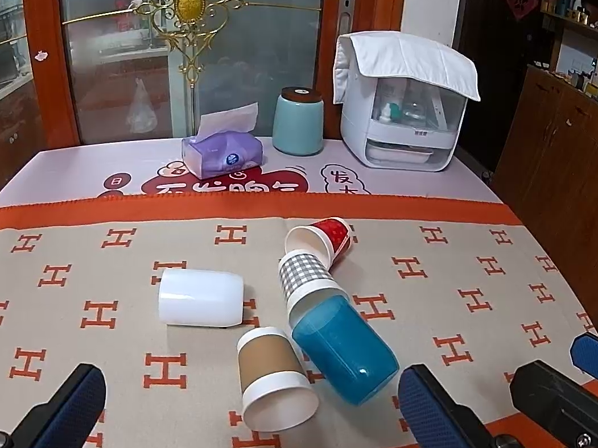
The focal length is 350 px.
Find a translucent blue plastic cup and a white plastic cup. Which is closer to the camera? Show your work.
Translucent blue plastic cup: pixel (350, 354), depth ≈ 32.2 cm
White plastic cup: pixel (194, 297), depth ≈ 37.2 cm
Comparison: 32.2 < 37.2
Closer: translucent blue plastic cup
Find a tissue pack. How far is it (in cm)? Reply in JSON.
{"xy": [229, 151], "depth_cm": 63.9}
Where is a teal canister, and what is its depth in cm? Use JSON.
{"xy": [299, 107], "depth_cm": 65.9}
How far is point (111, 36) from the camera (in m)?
0.632
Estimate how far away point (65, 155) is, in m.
0.748
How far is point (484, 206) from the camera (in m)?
0.636
